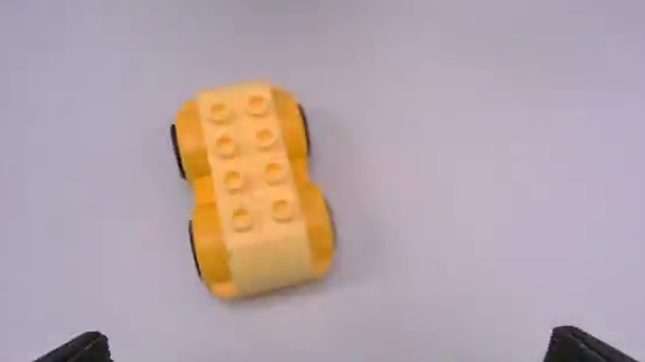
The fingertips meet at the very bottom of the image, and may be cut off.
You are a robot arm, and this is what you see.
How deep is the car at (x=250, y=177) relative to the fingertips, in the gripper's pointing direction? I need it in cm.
approximately 9.5 cm
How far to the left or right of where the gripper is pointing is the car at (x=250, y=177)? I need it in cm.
3.2 cm to the left
